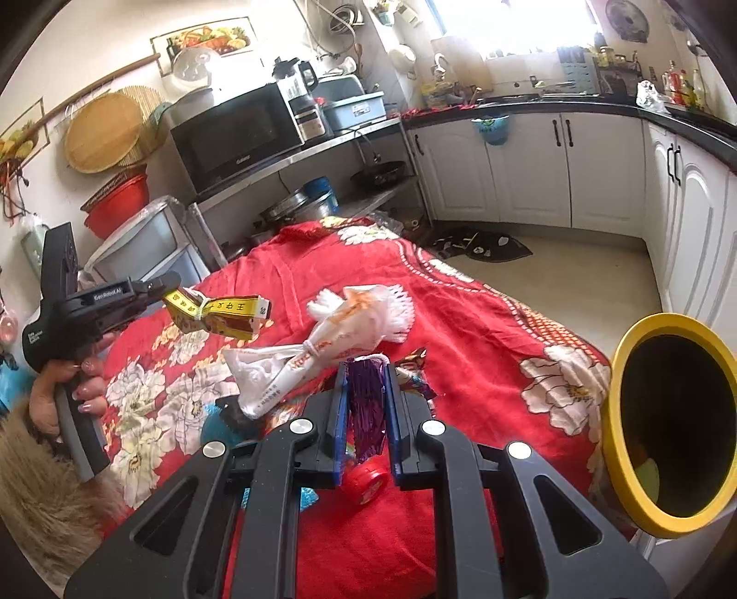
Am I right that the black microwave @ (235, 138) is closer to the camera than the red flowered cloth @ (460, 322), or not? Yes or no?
No
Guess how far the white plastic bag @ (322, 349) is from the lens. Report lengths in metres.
0.244 metres
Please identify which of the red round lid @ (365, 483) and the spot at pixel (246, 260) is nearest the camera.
The red round lid @ (365, 483)
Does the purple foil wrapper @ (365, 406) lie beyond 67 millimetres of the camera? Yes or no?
Yes
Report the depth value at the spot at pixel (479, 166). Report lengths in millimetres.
1252 millimetres
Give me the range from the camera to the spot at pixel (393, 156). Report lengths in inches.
59.7 inches
